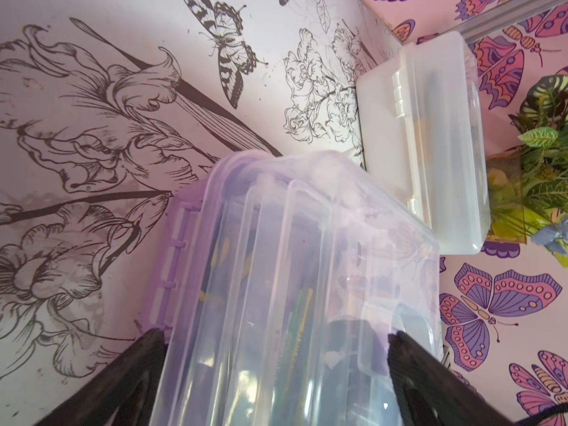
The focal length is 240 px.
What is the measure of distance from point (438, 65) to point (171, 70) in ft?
0.975

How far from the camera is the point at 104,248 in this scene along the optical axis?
0.449 feet

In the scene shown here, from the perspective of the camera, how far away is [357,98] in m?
0.359

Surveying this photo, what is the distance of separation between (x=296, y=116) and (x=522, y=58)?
0.563m

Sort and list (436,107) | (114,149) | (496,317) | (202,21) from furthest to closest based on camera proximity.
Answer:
(496,317), (436,107), (202,21), (114,149)

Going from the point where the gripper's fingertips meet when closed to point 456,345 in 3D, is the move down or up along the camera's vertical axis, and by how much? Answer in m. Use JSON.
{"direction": "down", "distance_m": 0.273}

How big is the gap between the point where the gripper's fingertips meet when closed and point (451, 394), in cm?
5.6

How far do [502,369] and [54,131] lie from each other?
2.854 ft

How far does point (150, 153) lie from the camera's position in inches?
6.15

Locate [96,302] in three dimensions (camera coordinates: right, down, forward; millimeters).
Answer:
(-106, 48, 133)

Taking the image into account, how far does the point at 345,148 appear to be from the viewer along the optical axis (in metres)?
0.329

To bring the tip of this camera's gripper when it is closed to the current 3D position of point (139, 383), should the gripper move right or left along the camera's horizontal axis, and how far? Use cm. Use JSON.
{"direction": "left", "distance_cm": 4.1}

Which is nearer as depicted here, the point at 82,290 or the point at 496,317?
the point at 82,290

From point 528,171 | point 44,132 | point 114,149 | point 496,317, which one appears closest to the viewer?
point 44,132

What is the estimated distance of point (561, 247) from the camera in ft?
1.144

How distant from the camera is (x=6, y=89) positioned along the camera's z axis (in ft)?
0.366

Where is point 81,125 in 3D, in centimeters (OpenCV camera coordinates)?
(-11.4, -4.6, 13.1)

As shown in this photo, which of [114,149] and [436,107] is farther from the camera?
[436,107]

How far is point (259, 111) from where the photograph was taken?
22.3 centimetres

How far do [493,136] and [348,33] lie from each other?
0.425 metres

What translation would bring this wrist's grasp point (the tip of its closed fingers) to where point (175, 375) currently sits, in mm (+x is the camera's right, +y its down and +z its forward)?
(-44, 16, 5)

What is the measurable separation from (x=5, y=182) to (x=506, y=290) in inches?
31.46

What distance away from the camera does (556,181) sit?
380 mm

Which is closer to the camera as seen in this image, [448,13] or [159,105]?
[159,105]

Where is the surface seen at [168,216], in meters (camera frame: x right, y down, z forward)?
(-0.079, 0.002, 0.162)

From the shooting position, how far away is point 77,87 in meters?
0.131

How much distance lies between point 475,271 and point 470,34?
504 mm
